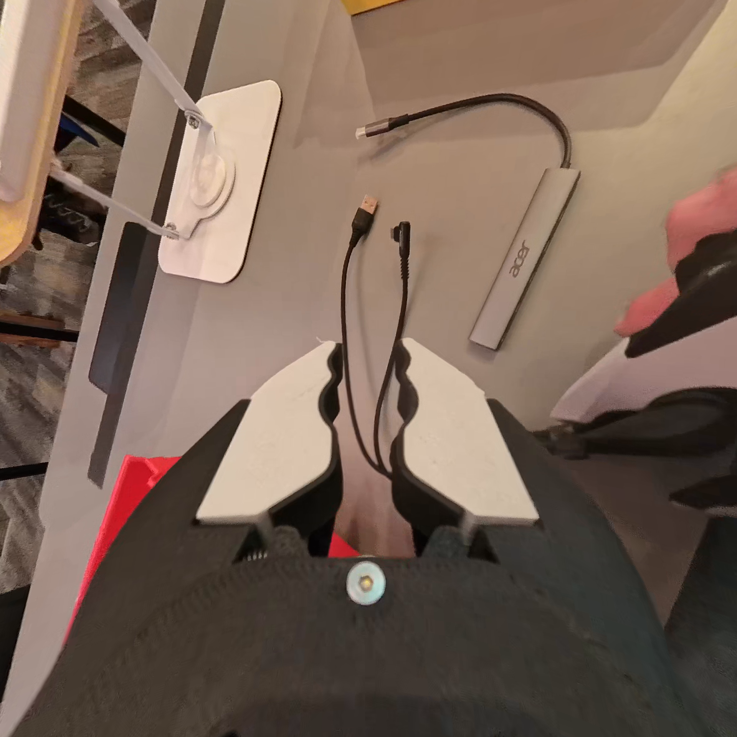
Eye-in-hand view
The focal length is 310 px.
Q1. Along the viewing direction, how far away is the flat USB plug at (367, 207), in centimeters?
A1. 27 centimeters

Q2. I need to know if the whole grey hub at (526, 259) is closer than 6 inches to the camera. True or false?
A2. false

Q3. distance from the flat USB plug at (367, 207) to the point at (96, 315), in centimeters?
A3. 49 centimeters

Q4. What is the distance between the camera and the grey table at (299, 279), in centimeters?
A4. 30 centimeters

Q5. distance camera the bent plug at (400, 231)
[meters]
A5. 0.23 meters

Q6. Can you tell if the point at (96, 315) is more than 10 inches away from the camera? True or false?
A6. true

